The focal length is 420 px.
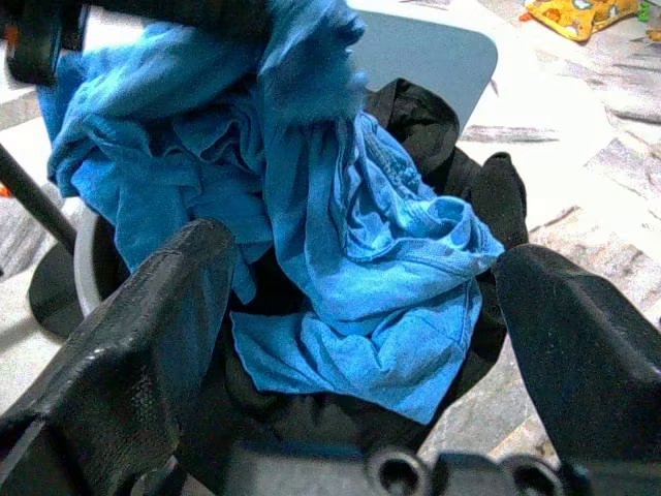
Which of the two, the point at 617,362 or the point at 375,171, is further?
the point at 375,171

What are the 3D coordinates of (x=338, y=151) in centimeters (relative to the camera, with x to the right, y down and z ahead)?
(0.3, -5.1, 22.6)

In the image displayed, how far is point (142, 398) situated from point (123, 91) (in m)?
0.175

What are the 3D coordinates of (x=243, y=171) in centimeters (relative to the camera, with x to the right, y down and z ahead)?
(-4.8, -4.1, 22.7)

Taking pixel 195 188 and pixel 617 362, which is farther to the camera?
pixel 195 188

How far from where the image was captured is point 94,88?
208 millimetres

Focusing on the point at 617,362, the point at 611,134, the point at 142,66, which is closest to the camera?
the point at 617,362

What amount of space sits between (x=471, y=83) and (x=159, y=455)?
43.4 cm

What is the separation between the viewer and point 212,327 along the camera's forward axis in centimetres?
9.0

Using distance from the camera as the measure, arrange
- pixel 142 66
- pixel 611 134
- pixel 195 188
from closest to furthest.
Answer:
1. pixel 142 66
2. pixel 195 188
3. pixel 611 134

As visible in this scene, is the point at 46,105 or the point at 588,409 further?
the point at 46,105

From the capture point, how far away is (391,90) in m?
0.365

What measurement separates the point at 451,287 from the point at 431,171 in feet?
0.354

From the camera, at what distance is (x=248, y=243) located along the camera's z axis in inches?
9.50

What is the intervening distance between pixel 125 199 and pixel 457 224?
185 mm

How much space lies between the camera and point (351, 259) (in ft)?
0.798

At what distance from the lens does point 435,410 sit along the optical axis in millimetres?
226

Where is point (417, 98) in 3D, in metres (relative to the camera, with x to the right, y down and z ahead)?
(0.075, -0.130, 0.366)

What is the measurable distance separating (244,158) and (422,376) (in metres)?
0.151

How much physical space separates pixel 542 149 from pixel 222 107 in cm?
113.3

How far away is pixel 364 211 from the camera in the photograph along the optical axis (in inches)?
9.97

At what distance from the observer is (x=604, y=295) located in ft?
0.242

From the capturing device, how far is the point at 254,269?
26.0 centimetres
